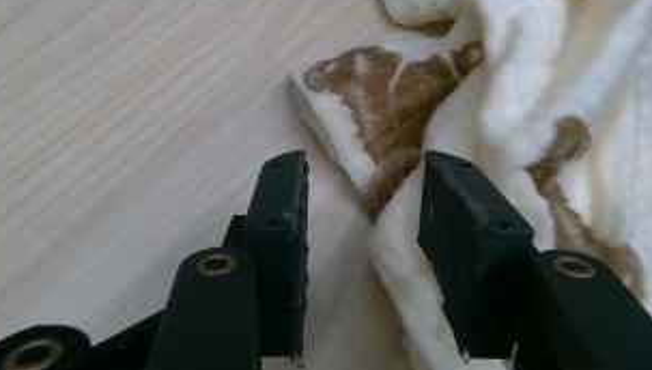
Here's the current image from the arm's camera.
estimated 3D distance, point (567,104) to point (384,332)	8 centimetres
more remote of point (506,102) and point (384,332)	point (384,332)
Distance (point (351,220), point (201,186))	5 centimetres
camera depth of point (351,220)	14 centimetres
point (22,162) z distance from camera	14 centimetres
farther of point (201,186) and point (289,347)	point (201,186)
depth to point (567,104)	10 centimetres
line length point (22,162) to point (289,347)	12 centimetres
